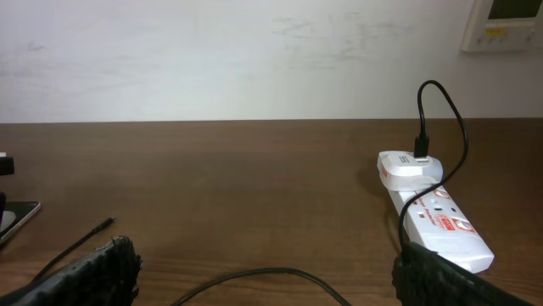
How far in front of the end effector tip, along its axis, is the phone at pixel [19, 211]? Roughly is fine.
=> Approximately 23 centimetres.
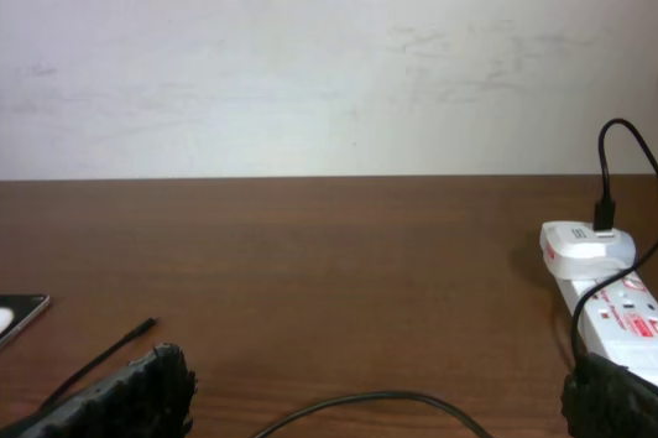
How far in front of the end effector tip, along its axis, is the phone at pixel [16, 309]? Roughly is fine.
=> Approximately 23 centimetres.
